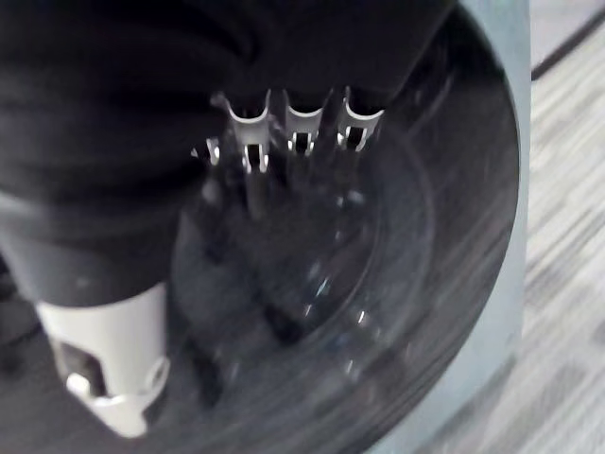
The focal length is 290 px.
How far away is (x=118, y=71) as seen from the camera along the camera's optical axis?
0.045 meters

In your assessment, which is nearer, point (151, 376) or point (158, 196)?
point (158, 196)

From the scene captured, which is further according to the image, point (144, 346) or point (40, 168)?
point (144, 346)

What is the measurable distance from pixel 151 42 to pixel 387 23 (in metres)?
0.050

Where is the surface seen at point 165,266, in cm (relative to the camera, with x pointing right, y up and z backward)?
(-3.5, -0.6, -8.1)

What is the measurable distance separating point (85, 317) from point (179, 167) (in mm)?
41

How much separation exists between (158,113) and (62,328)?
0.180 ft

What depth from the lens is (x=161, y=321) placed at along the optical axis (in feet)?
0.284

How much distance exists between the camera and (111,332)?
0.241ft

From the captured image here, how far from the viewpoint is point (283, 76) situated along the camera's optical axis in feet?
0.223

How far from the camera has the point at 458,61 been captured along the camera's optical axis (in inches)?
7.56

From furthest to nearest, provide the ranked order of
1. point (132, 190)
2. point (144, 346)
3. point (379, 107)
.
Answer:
1. point (379, 107)
2. point (144, 346)
3. point (132, 190)

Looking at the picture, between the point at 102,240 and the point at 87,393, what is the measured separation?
0.052 meters

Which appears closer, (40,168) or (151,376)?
(40,168)

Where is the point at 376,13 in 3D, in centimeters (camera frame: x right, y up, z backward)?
(1.7, 4.9, -6.3)

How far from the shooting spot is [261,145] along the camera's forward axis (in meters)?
0.149

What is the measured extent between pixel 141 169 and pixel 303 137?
10.8 centimetres

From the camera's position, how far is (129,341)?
0.254 ft

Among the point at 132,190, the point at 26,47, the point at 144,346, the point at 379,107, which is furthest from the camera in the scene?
the point at 379,107

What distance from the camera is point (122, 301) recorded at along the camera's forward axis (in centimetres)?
7.2

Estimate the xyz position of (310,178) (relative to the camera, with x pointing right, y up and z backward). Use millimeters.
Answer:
(11, 51, -230)

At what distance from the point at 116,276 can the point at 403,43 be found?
0.088m

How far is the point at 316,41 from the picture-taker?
0.207 ft
